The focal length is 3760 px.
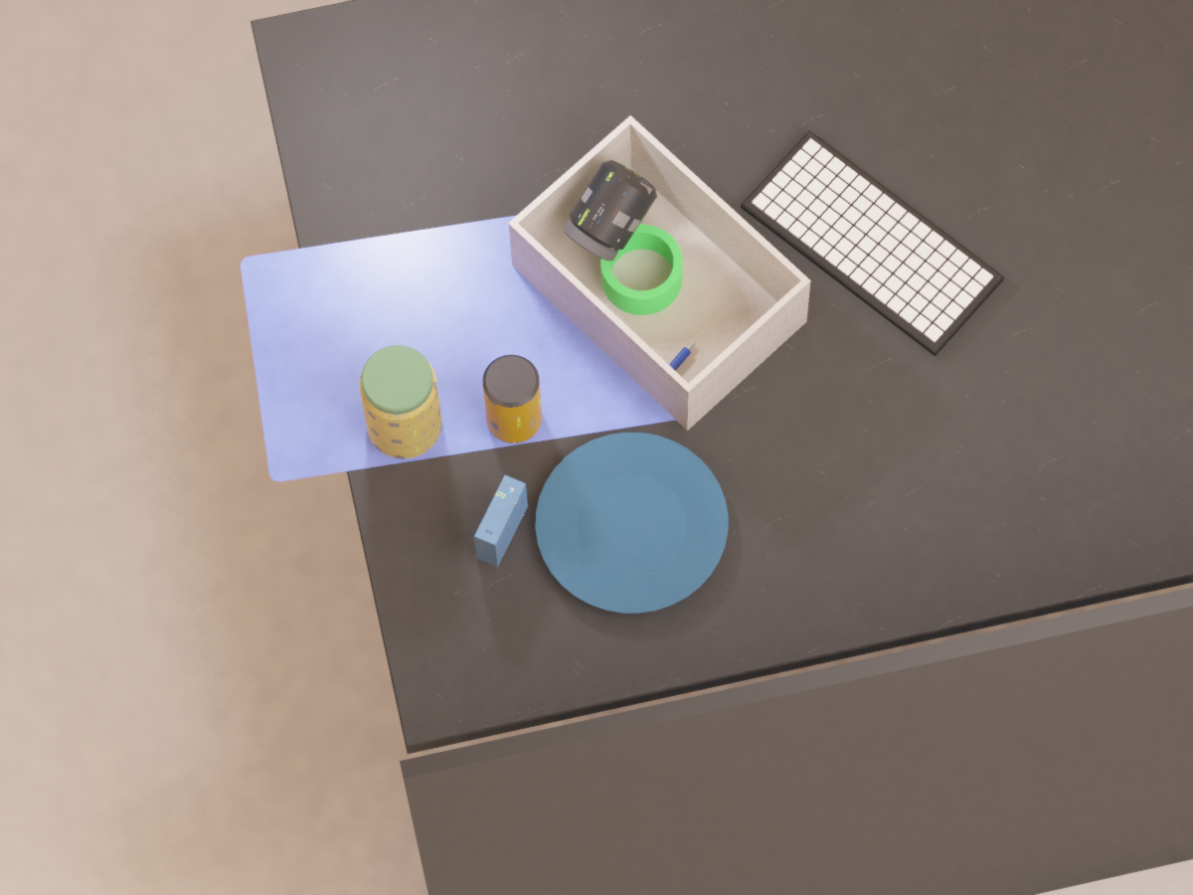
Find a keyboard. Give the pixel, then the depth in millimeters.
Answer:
(872, 243), 4503 millimeters

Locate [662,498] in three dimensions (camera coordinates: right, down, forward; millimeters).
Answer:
(77, 60, 4401)

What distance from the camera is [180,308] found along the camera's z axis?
539.6 centimetres

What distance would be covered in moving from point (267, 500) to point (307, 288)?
829 mm

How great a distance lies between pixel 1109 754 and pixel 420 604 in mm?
845

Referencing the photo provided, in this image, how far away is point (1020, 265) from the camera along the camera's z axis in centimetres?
450.9

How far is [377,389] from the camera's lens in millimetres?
4299

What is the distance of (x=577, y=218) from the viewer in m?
4.409

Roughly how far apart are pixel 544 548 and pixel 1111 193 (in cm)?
82.4

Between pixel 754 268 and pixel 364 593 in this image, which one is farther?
pixel 364 593

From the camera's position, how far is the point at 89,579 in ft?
17.214

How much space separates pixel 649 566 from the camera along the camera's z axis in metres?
4.371

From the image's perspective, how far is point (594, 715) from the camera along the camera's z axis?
5164 mm

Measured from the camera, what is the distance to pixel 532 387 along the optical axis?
4.327 m

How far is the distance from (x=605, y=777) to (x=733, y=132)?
2.949ft

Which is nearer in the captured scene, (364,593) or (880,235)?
(880,235)

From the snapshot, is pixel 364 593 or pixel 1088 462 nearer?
pixel 1088 462

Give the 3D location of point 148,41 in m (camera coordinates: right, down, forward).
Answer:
(-0.662, -0.600, 5.555)
